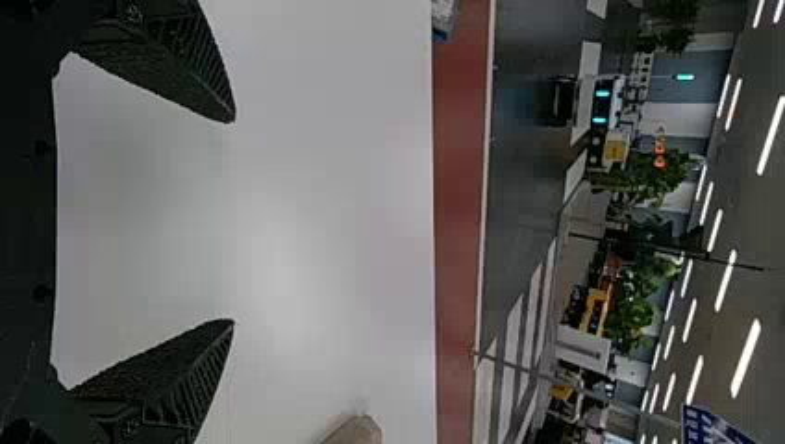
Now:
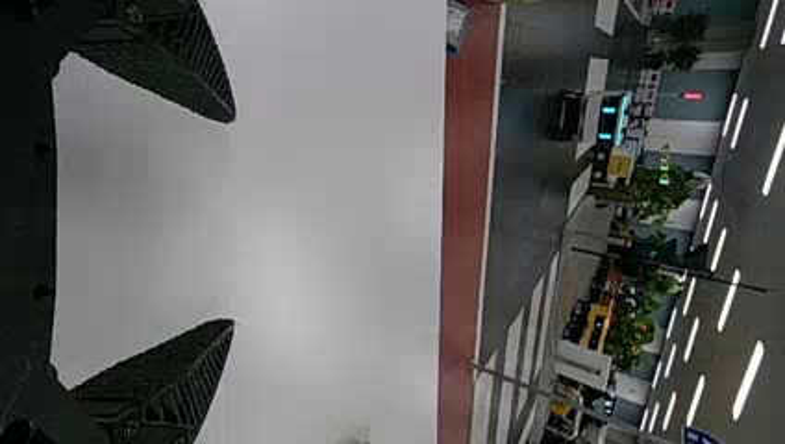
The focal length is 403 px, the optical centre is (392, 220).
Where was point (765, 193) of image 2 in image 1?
[760, 172]
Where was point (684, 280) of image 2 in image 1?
[681, 262]
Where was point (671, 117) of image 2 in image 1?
[664, 100]
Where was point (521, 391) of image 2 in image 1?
[522, 376]
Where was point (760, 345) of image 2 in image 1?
[756, 323]
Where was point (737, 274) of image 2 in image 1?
[734, 254]
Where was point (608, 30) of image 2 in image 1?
[600, 13]
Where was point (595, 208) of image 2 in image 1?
[591, 193]
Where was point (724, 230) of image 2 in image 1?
[720, 211]
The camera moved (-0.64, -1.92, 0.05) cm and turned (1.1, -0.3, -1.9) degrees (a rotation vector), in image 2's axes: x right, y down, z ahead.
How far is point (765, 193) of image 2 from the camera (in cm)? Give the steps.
In image 1: (760, 172)
Lens distortion: small
With the camera's turn undone = (760, 172) rotated by (-1.1, 0.3, 1.9) degrees = (764, 192)
Parallax in x = 764 - 765 = -1 px, too small to triangulate
Depth ≈ 620.1 cm
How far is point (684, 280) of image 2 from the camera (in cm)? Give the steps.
In image 1: (681, 262)
Lens distortion: small
With the camera's turn undone = (681, 262) rotated by (-1.1, 0.3, 1.9) degrees = (683, 280)
Parallax in x = 683 - 684 = -1 px, too small to triangulate
Depth ≈ 895.8 cm
